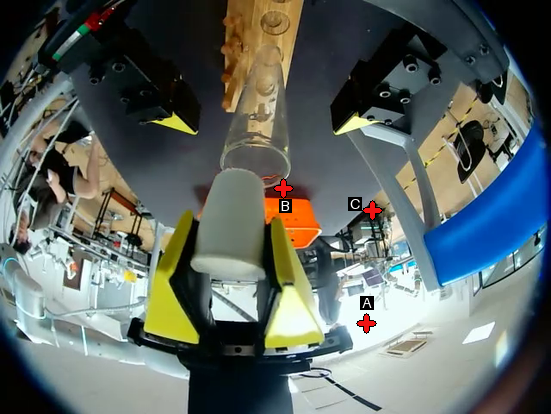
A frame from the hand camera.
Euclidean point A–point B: 6077 mm.
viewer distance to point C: 2059 mm.
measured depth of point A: 4007 mm.
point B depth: 424 mm.
